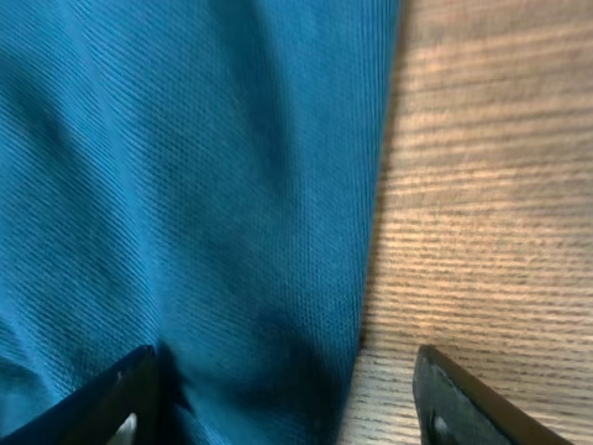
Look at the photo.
> Camera-to-teal shirt at (141, 186) range, in cm?
9.4 centimetres.
> How far does the point at (377, 73) lie from the point of view of this shot, in cm?
8.9 centimetres.
> depth of the point at (526, 214)
Give it in cm.
9.3 centimetres.
> Along the viewing direction, how far away is the point at (214, 263), in cm?
9.6 centimetres.
> Could you estimate how far the point at (5, 250) is from the camera, in cm?
10.3 centimetres.
> Guess how far the point at (559, 122) is from the lens. Give it in cm.
8.9 centimetres.
